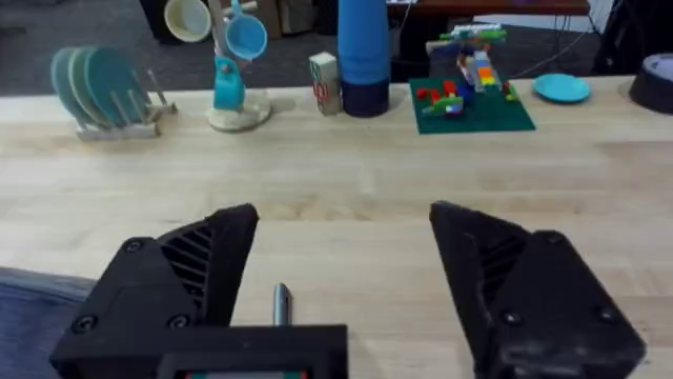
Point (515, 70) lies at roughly 239 centimetres from the camera.
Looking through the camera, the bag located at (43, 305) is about 28 centimetres away.
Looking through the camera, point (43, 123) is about 64 centimetres away.
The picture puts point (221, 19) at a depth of 51 centimetres.
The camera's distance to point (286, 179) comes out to 49 centimetres.
